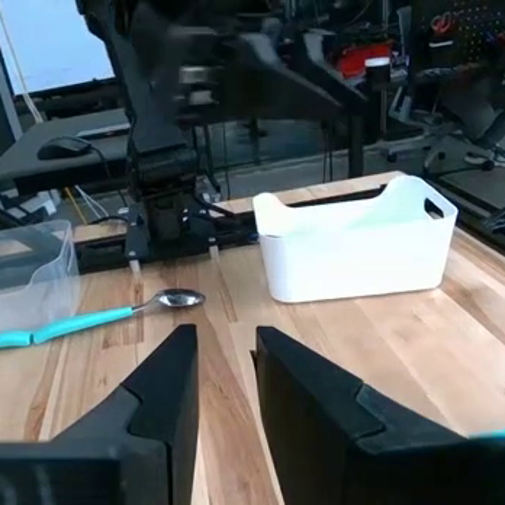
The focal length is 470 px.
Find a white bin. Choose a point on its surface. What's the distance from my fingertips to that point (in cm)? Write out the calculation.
Where the fingertips would meet: pixel (233, 340), depth ≈ 10.9 cm
White bin: pixel (351, 238), depth ≈ 45.7 cm
Forward = object depth - fingertip depth = 45.7 - 10.9 = 34.8 cm
Right of the fingertips ≈ 14.9 cm
Down from the fingertips ≈ -4.0 cm
Straight-line distance = √(forward² + right² + down²) = √(34.8² + 14.9² + (-4.0)²) = 38.1 cm
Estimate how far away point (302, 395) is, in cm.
7.4
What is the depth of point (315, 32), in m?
0.37
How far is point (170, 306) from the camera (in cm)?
53.5
